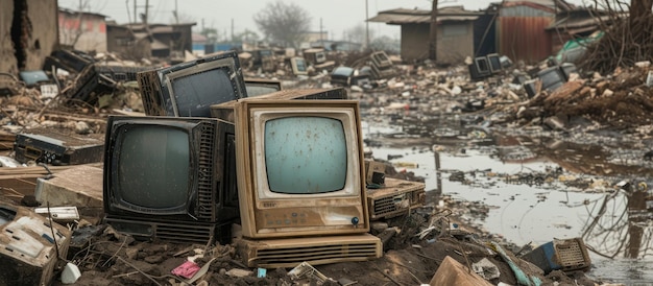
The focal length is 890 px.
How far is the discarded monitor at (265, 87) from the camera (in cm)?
695.3
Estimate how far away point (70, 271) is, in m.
3.941
